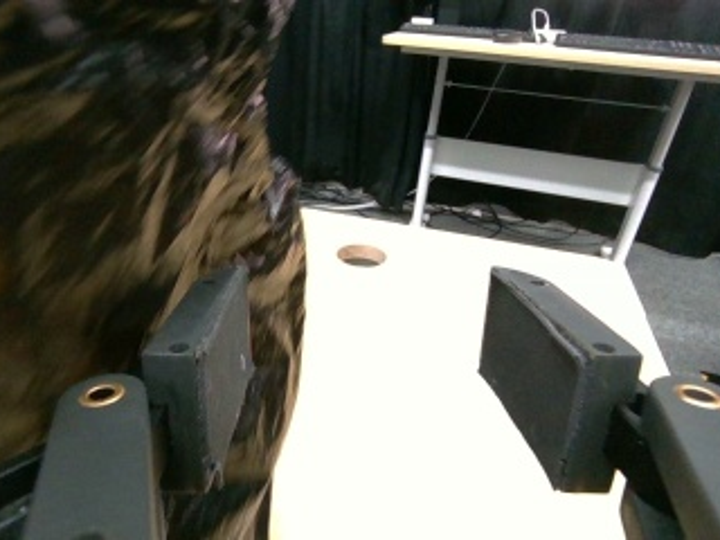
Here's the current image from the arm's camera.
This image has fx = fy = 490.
From where the camera sits, does the surface at (457, 214) lie nearer than the surface at (561, 183)? Answer in JSON.

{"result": false}

Which one is deeper in the image, the surface at (329, 23) or the surface at (376, 246)? Answer in JSON.

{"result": "surface at (329, 23)"}

Determine the distance from the surface at (457, 214) to the surface at (316, 88). Measure in metres. Answer in JSON.

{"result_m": 0.80}

I need to know if the surface at (316, 88) is closer than 4.6 m to the camera. Answer in JSON.

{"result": true}

Let me know the depth of the surface at (410, 127). Measure in metres. Answer in JSON.

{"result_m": 1.92}

Depth of the surface at (397, 194) from the viewer? Measure in metres. Answer in JSON.

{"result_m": 2.01}

What is the Euclidean distance between the surface at (397, 194) and the surface at (410, 127)? Measure in metres. Answer in JSON.

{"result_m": 0.27}

